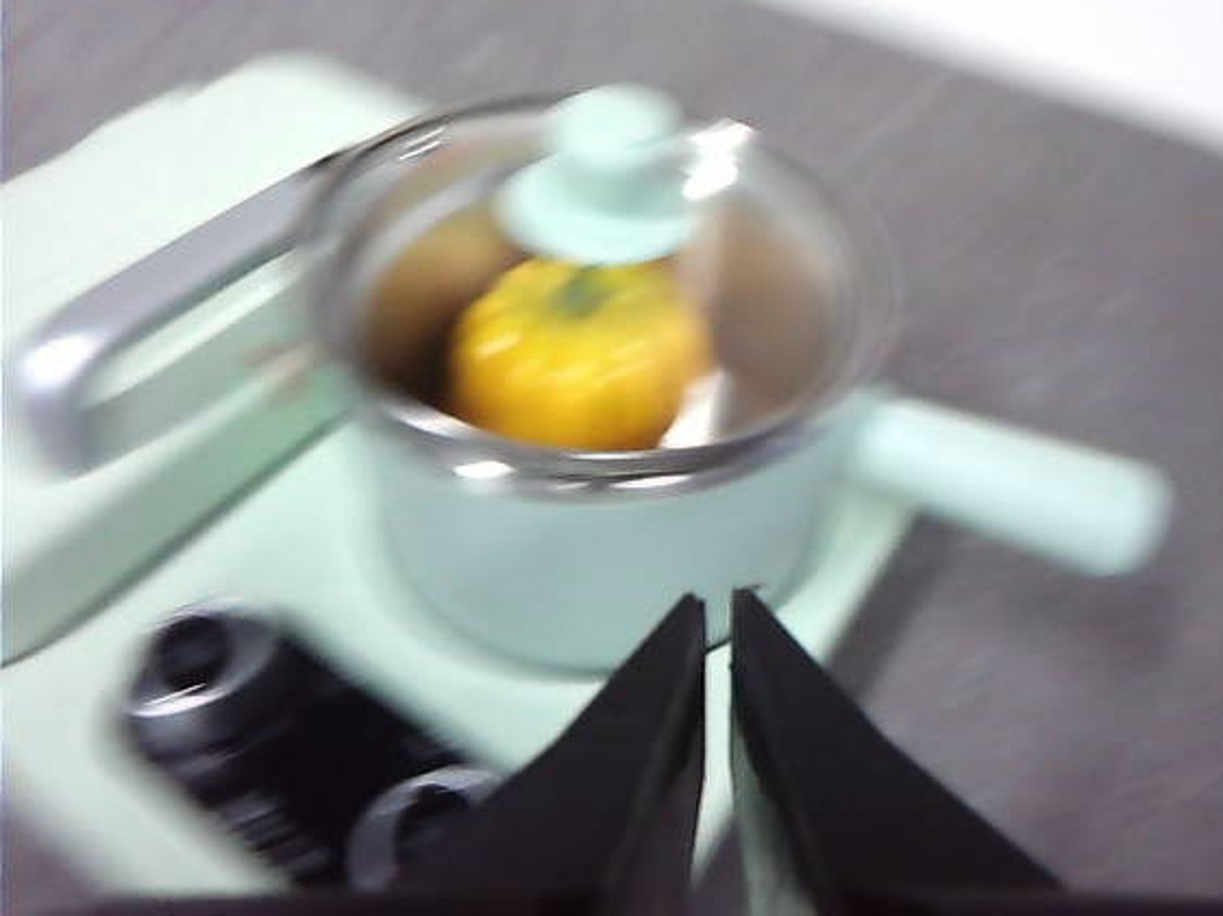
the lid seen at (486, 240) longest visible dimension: 16 cm.
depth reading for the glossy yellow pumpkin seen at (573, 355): 30 cm.
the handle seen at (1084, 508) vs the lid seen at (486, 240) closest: The handle.
